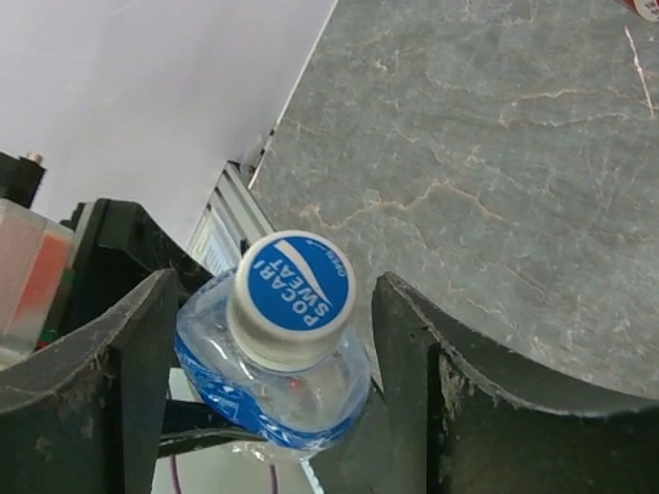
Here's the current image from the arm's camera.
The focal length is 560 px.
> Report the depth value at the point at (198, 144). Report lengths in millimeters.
It's roughly 758 mm from the lens.
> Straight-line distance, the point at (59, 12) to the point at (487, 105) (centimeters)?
Around 46.4 cm, point to point.
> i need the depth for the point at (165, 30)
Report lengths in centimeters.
The camera is 64.6 cm from the point at (165, 30).
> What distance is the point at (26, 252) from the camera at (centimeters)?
Around 14.8 cm.
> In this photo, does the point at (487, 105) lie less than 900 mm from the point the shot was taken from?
yes
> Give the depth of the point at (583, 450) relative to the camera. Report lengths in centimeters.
5.2 cm, roughly.
